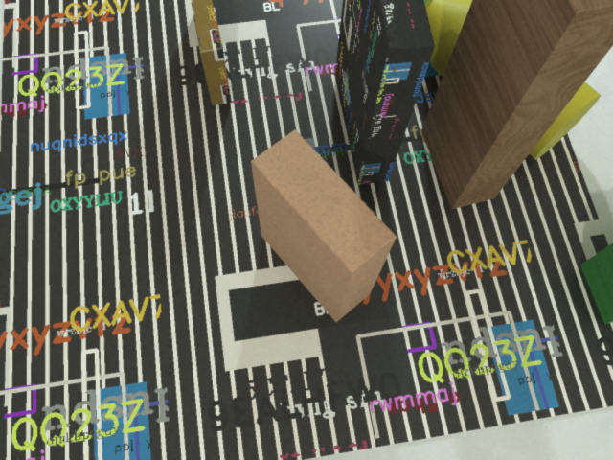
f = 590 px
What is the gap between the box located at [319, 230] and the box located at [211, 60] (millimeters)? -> 107
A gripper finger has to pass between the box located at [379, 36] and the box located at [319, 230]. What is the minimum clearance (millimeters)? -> 51
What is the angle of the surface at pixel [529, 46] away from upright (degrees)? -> 0
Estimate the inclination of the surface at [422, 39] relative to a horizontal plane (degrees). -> 1
